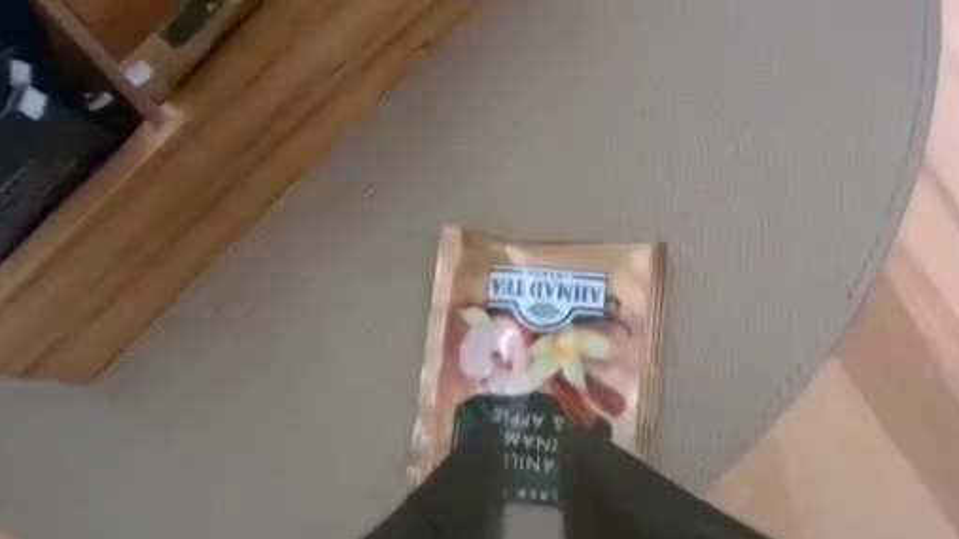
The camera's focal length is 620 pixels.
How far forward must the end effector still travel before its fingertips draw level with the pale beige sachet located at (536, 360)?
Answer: 6.2 cm
